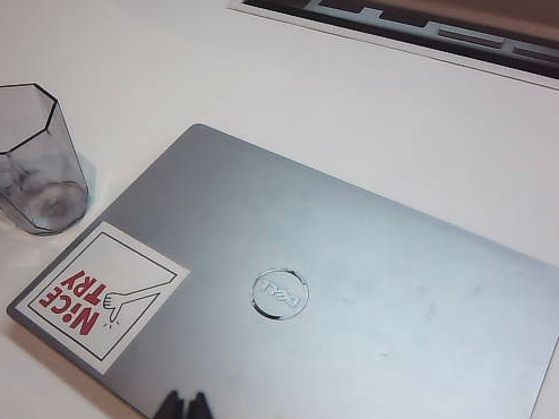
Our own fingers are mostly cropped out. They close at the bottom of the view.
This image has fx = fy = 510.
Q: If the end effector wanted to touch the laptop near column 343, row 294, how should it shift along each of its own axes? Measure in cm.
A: right 7.7 cm; down 14.8 cm; forward 20.9 cm
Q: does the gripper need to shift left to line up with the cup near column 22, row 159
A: yes
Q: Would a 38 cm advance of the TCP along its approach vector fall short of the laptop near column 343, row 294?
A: no
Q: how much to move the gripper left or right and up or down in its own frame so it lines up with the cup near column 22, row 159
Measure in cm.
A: left 14.7 cm; down 7.5 cm
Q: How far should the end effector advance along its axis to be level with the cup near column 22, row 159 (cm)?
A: 26.3 cm
